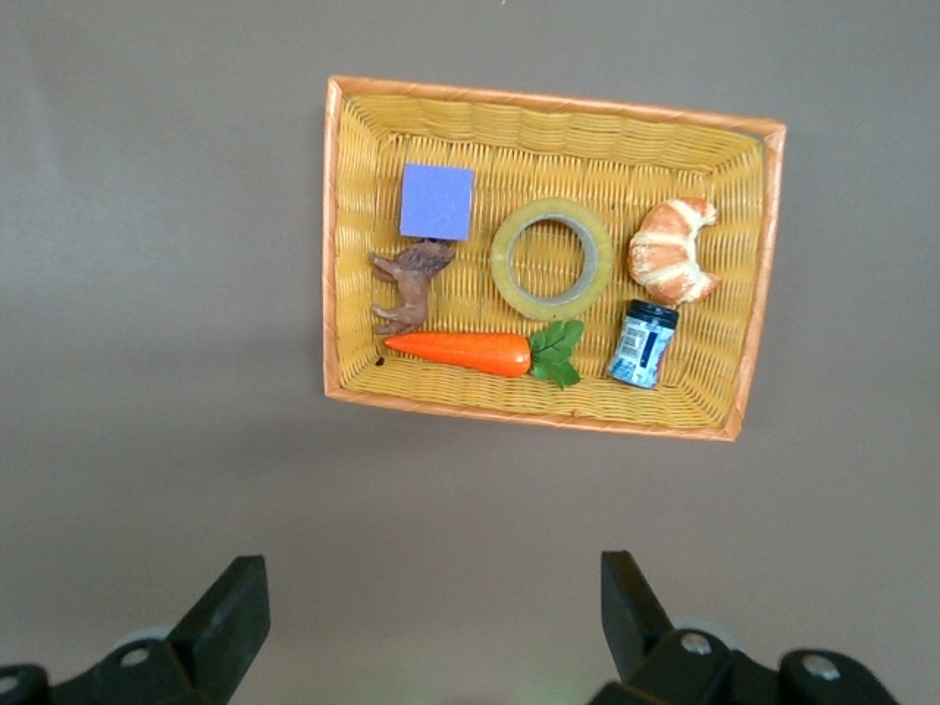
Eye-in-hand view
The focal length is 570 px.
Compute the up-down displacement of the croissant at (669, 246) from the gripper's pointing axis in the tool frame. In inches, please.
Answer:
4.6 in up
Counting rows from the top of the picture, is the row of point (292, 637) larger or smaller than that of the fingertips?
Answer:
Larger
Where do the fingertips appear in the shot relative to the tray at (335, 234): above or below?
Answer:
Below
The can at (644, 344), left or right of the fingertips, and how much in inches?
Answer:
6.9 in right
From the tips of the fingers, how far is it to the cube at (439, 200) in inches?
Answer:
Around 15.0 in
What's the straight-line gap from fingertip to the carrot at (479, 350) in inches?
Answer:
Around 15.5 in
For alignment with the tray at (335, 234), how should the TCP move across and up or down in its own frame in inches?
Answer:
4.2 in left and 5.0 in up
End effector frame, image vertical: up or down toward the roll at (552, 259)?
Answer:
Up
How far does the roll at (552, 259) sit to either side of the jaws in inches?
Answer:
3.7 in right
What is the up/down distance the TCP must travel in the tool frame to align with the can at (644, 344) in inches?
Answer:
1.0 in up
